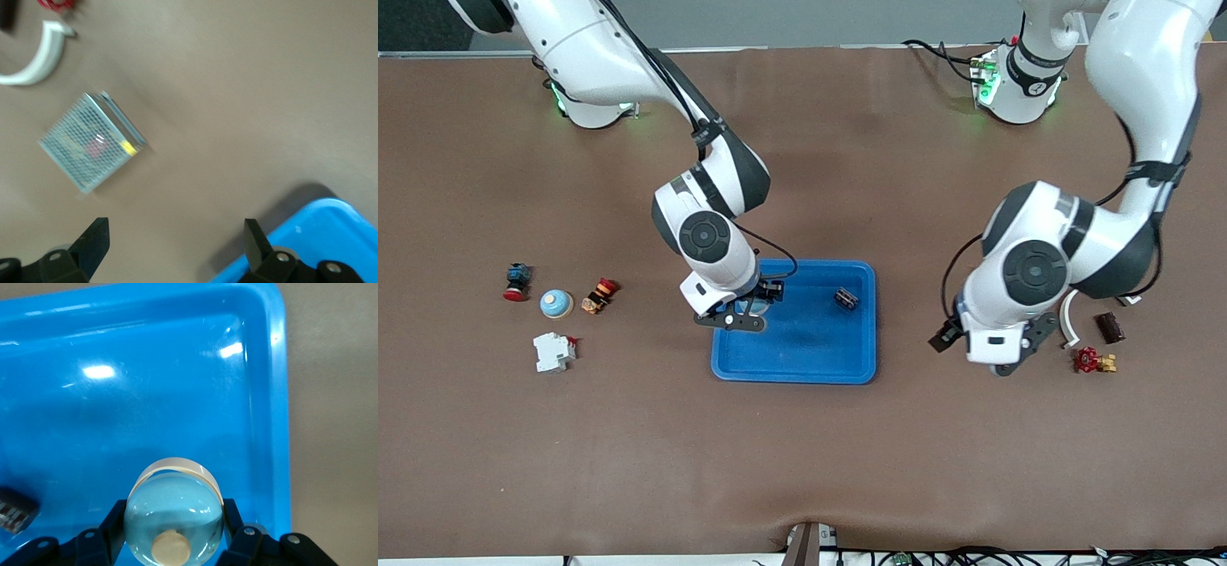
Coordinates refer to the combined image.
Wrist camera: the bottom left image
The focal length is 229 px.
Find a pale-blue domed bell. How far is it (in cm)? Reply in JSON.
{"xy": [173, 519], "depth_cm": 11.6}
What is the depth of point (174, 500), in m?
0.119
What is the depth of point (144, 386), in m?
0.210
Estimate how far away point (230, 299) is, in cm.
17.5
